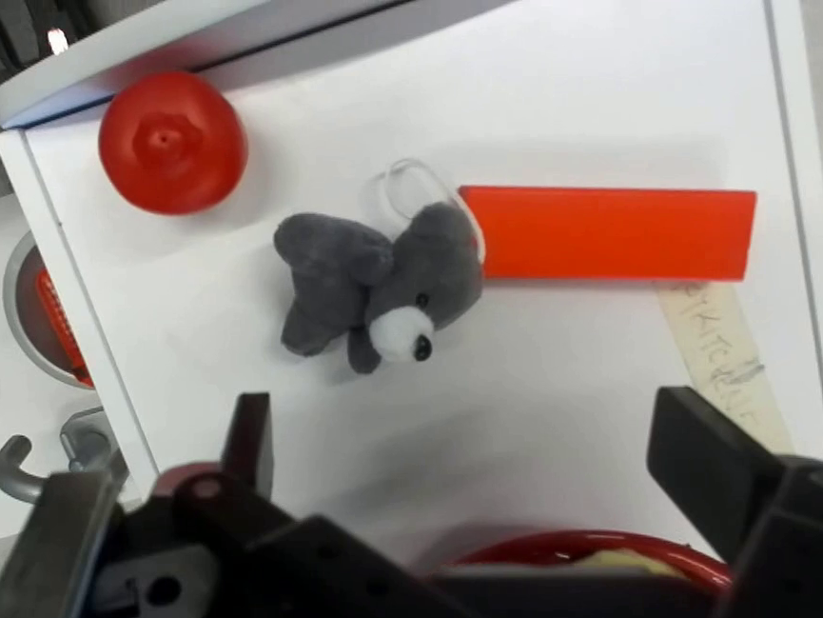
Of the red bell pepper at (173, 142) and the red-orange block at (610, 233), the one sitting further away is the red-orange block.
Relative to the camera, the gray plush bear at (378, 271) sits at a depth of 20cm.
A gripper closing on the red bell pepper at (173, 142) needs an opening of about 4cm.
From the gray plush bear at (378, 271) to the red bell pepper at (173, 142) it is 7cm.
